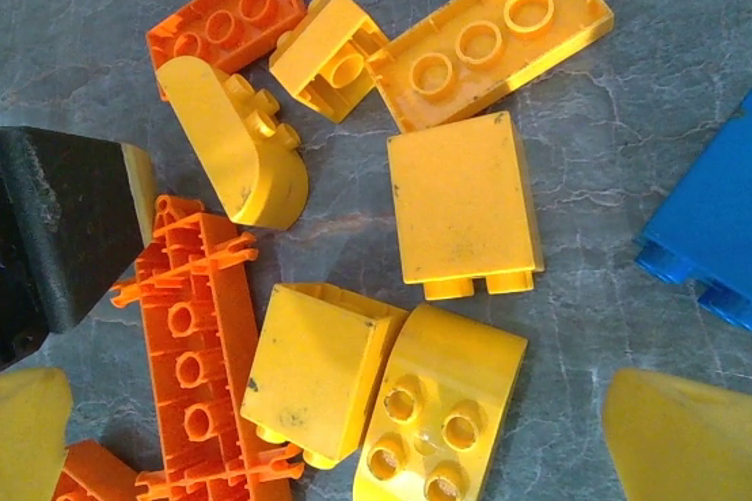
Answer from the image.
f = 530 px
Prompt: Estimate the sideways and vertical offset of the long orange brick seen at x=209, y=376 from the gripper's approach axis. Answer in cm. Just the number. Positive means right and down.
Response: [-4.0, +5.1]

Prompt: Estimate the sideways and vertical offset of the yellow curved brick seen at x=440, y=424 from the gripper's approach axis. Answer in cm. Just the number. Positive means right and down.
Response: [+2.6, +3.9]

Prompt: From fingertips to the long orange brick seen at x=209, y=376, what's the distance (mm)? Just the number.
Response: 86

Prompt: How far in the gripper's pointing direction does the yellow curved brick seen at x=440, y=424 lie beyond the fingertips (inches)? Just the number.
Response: 1.1

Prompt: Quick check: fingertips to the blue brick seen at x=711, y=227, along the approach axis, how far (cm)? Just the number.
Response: 2.4

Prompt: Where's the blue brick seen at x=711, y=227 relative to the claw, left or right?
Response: right

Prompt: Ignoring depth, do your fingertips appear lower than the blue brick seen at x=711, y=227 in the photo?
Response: yes

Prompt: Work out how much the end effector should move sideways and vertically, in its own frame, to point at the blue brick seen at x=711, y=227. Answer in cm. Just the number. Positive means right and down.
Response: [+7.6, -2.0]

